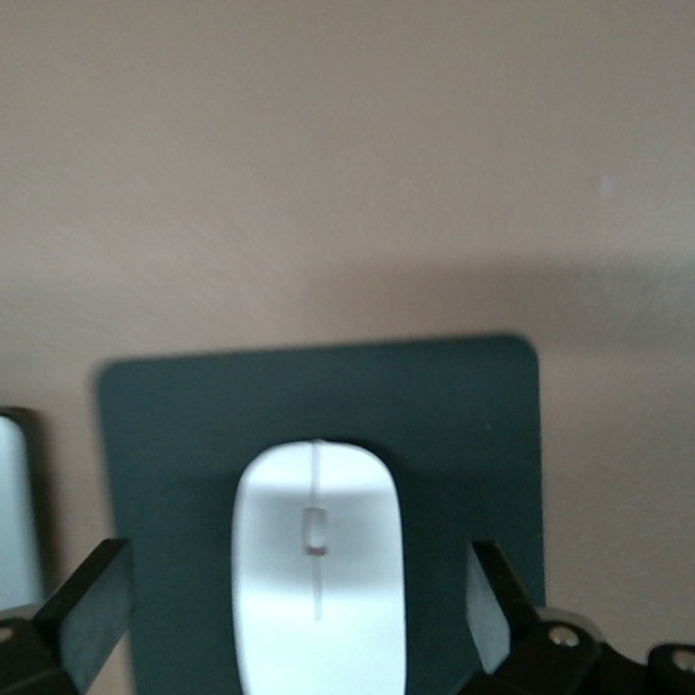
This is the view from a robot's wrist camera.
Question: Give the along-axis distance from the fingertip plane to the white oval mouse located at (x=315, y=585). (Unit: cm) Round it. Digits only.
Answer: 3

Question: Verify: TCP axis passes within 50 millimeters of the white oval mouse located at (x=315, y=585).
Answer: yes

